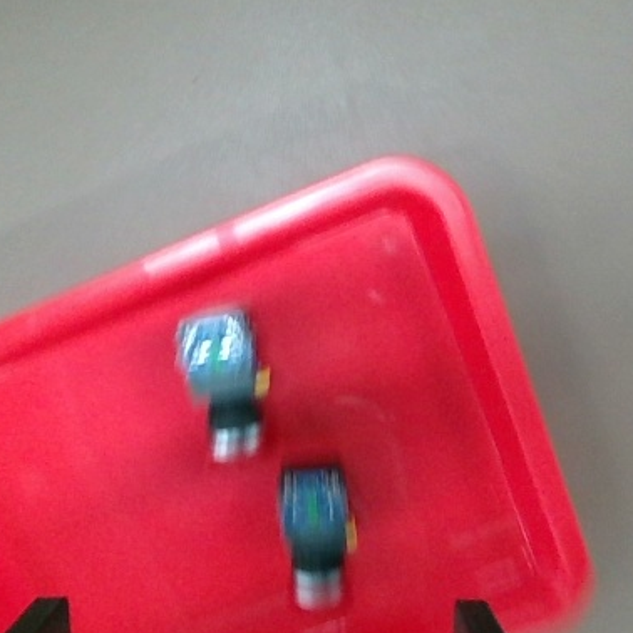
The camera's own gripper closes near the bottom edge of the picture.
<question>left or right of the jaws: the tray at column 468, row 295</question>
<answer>Right.</answer>
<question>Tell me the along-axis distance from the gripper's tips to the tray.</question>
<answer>Approx. 0.158 m.</answer>
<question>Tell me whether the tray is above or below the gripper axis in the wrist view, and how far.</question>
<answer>Up 0.084 m.</answer>
